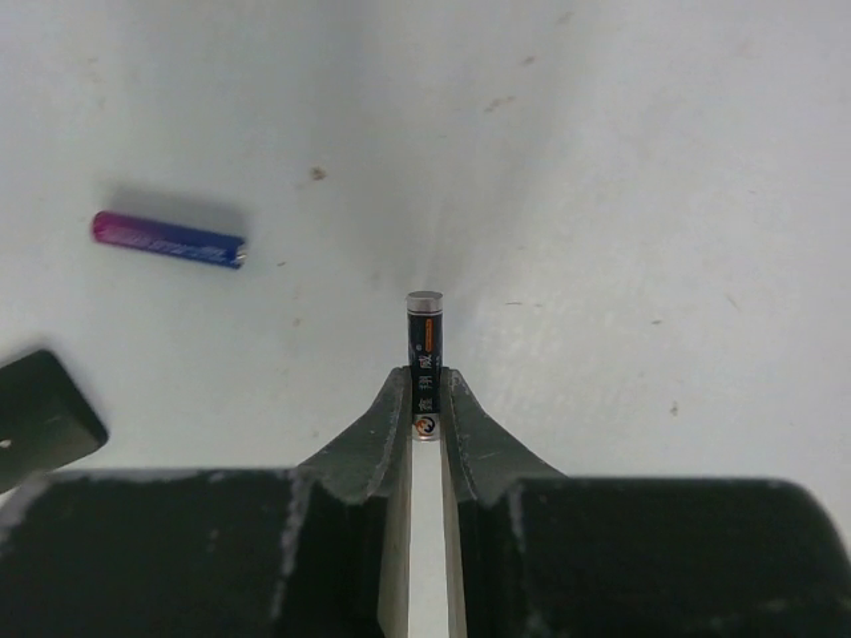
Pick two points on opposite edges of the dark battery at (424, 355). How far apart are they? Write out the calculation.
Physical span ≈ 4.3 cm
Edges: (424, 291), (424, 439)
Span in pixels = 439 - 291 = 148 px
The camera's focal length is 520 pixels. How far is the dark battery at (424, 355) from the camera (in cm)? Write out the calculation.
Depth = focal length · physical span / span in pixels = 520 · 4.3 / 148 = 15.1 cm
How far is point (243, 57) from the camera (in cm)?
14.9
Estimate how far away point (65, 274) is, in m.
0.162
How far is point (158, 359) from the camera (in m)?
0.171
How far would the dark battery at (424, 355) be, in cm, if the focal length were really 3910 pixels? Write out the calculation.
Depth = focal length · physical span / span in pixels = 3910 · 4.3 / 148 = 113.6 cm
